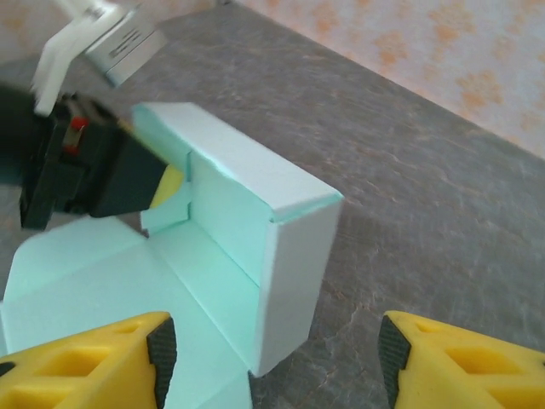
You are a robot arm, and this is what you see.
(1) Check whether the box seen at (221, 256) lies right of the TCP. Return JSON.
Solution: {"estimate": false}
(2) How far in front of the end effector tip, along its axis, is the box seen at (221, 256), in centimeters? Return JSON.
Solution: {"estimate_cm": 13.7}
